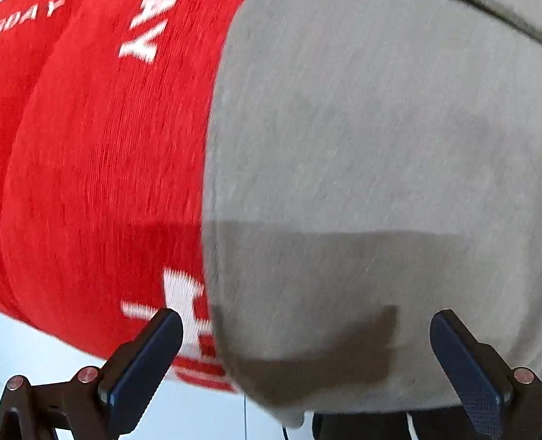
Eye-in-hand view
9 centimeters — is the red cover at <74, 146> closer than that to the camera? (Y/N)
N
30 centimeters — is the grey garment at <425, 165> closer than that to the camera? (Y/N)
Y
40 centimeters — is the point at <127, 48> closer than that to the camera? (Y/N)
Y
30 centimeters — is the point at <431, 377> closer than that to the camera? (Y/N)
Y
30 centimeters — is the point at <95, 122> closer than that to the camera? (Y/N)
Y
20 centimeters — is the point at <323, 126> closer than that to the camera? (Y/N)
Y
